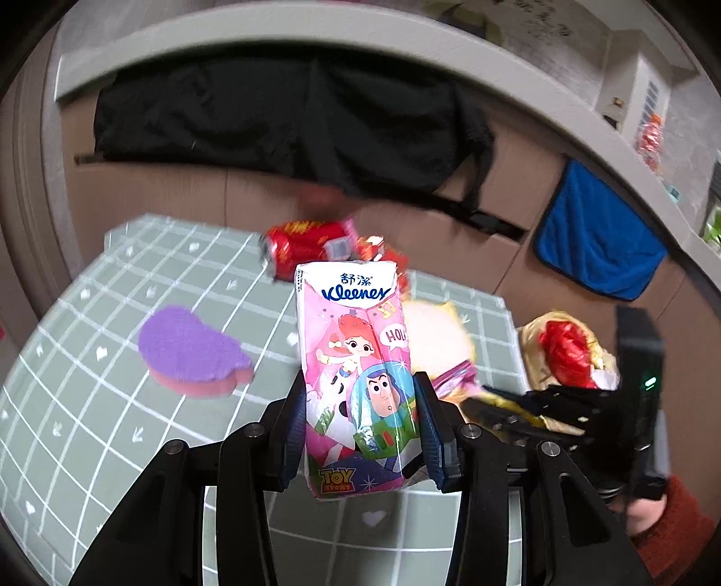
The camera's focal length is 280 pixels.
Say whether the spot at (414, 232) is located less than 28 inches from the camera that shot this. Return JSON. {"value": true}
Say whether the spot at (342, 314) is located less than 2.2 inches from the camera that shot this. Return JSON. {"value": false}
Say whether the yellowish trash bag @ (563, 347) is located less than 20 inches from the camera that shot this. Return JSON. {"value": true}
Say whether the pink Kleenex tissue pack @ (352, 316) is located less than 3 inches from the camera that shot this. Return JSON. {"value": false}
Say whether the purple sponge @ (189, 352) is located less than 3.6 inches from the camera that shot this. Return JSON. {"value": false}
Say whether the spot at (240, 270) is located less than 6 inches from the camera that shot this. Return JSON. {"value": false}
